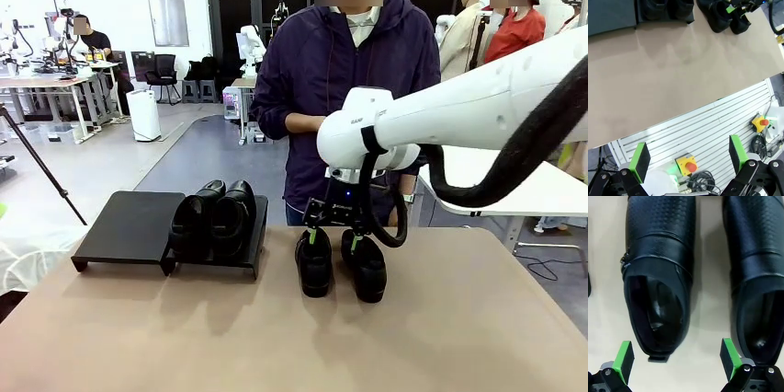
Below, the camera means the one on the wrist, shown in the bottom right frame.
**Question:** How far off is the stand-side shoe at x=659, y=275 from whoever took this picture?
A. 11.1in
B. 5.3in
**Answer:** B. 5.3in

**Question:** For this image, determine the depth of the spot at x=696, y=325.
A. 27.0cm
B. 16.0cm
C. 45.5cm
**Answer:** A. 27.0cm

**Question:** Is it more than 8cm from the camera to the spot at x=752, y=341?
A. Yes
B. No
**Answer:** A. Yes

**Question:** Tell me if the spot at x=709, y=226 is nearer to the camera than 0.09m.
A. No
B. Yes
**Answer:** A. No

